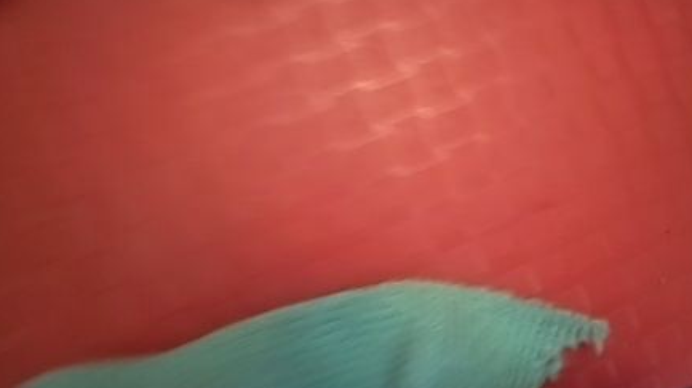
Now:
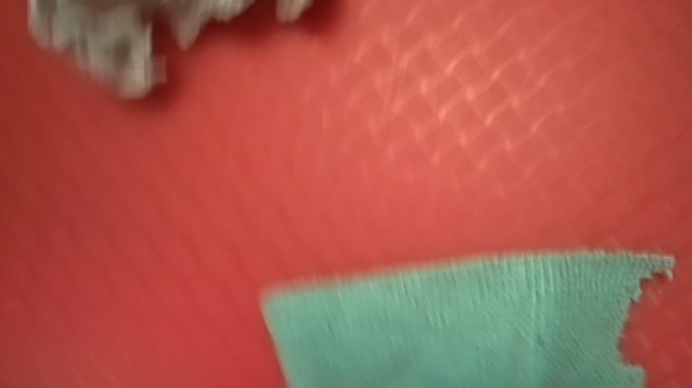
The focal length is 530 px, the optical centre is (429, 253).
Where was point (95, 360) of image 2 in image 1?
out of view
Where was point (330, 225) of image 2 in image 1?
[182, 243]
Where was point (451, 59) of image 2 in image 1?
[414, 54]
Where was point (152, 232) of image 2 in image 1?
out of view
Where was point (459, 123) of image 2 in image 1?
[404, 144]
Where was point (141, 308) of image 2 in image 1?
out of view
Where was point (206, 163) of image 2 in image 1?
[14, 105]
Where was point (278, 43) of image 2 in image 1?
out of view
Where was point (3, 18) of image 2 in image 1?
out of view
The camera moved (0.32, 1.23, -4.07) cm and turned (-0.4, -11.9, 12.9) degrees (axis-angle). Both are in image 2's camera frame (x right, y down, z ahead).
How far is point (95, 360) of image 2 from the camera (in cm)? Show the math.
In image 1: out of view, so can't triangulate
Depth ≈ 14.3 cm
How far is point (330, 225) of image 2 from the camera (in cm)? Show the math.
In image 1: (182, 243)
Lens distortion: small
Without the rotation = (182, 243) rotated by (0.4, 11.9, -12.9) degrees = (308, 280)
Parallax in y = 280 - 225 = 55 px
Pixels from centre = 280 - 253 = 27 px
Depth = (focal length × move down - pixels from centre × move ahead) / parallax = (530 × 1.23 - 27 × (-4.07)) / 55 = (651.9 - (-109.89)) / 55 = 761.79 / 55 = 13.9 cm
